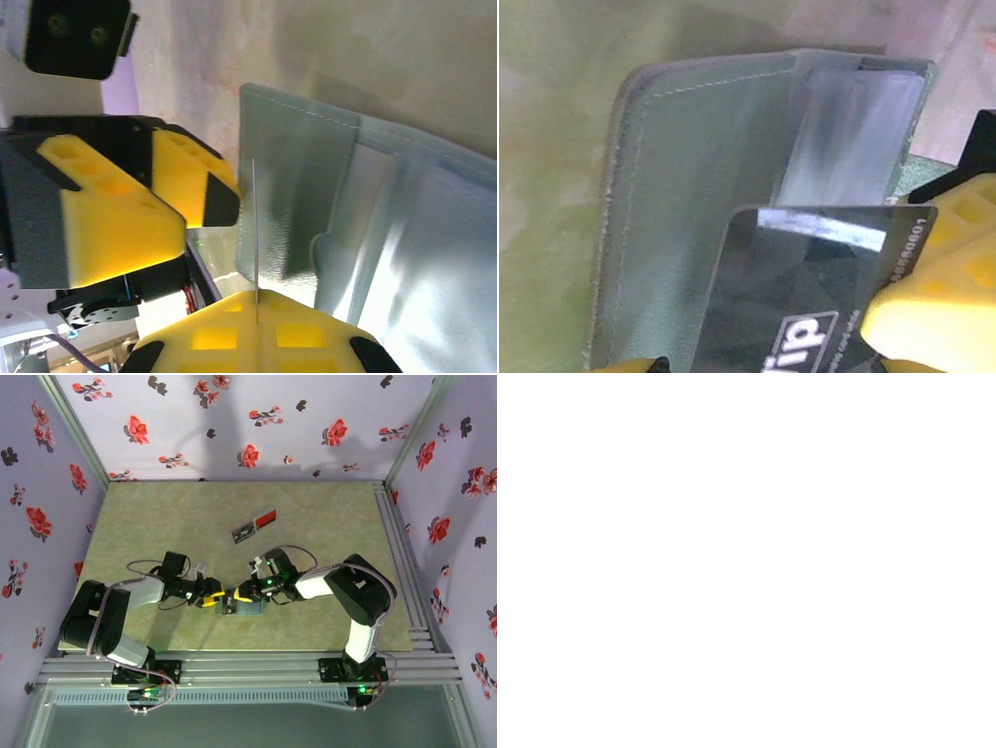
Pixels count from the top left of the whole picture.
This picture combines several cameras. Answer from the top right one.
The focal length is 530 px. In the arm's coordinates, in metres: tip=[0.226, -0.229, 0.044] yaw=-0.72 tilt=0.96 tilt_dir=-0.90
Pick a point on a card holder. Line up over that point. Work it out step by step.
Card holder: pixel (697, 175)
Spot straight below the gripper: (635, 267)
Gap right in the image: about 0.020 m
Gap up in the image: about 0.012 m
Image right, in the arm's axes = (cos(yaw), sin(yaw)) = (cos(-0.72), sin(-0.72)) = (0.752, -0.659)
Image up, in the arm's axes = (-sin(yaw), cos(yaw)) = (0.659, 0.752)
Move = gap right * image right + gap up * image up = 0.020 * (0.752, -0.659) + 0.012 * (0.659, 0.752) = (0.023, -0.004) m
New position = tip + move = (0.226, -0.229) + (0.023, -0.004) = (0.249, -0.233) m
Length of the move = sqrt(0.023^2 + (-0.004)^2) = 0.023 m
Lined up before moving (within 0.02 m)? 0.023 >= 0.02, so no
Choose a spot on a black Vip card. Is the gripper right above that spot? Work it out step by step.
Black Vip card: pixel (796, 321)
Spot straight below the gripper: (635, 267)
Gap right in the image: about 0.018 m
Gap up in the image: about -0.014 m
Image right, in the arm's axes = (cos(yaw), sin(yaw)) = (cos(-0.72), sin(-0.72)) = (0.752, -0.659)
Image up, in the arm's axes = (-sin(yaw), cos(yaw)) = (0.659, 0.752)
Move = gap right * image right + gap up * image up = 0.018 * (0.752, -0.659) + (-0.014) * (0.659, 0.752) = (0.004, -0.022) m
New position = tip + move = (0.226, -0.229) + (0.004, -0.022) = (0.230, -0.251) m
Length of the move = sqrt(0.004^2 + (-0.022)^2) = 0.022 m
Lined up (within 0.02 m)? 0.022 >= 0.02, so no
